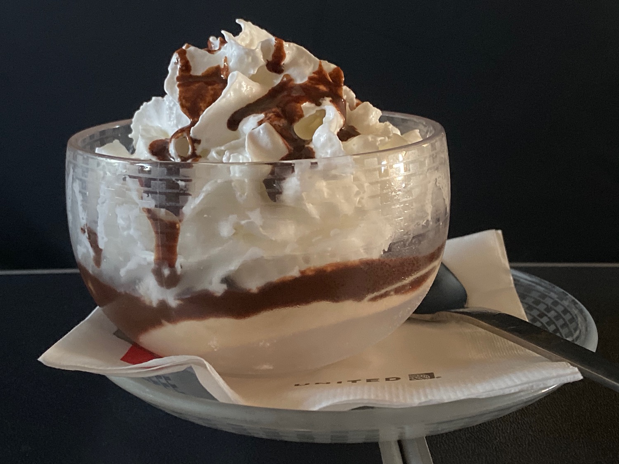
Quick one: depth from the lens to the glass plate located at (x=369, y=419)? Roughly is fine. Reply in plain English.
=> About 0.22 meters.
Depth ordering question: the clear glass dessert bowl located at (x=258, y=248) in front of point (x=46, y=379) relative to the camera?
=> Yep
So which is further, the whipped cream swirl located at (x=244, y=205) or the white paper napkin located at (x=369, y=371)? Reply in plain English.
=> The white paper napkin, it's more distant.
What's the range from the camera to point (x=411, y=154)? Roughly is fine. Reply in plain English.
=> Around 0.23 meters.
